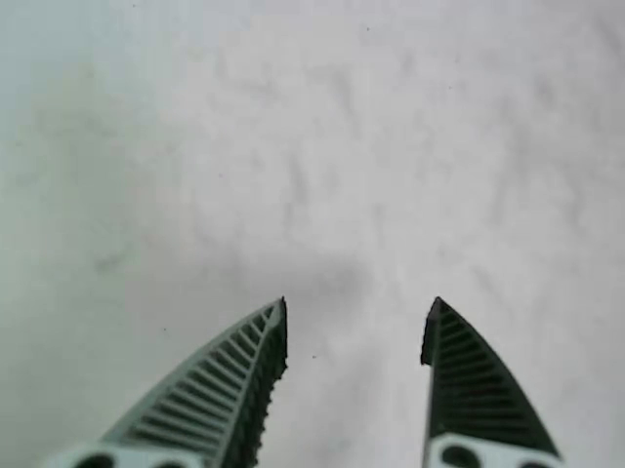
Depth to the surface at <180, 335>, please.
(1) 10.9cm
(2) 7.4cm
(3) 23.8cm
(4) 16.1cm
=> (4) 16.1cm
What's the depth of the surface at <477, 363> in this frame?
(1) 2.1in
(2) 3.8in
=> (2) 3.8in
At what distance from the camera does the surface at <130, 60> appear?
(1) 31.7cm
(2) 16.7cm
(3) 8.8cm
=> (2) 16.7cm
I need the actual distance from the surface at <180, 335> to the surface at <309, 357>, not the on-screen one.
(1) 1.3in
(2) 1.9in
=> (2) 1.9in
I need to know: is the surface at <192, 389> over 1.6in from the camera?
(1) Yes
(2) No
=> (1) Yes
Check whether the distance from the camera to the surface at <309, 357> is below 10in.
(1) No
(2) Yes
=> (2) Yes
